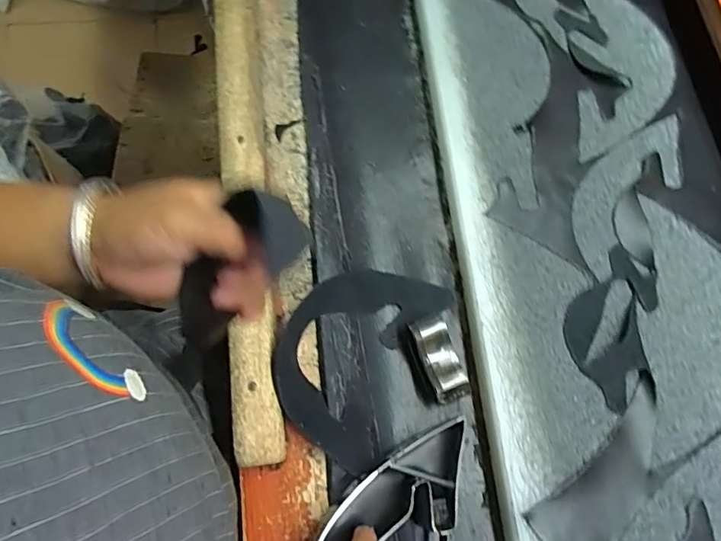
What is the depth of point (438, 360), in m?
0.458
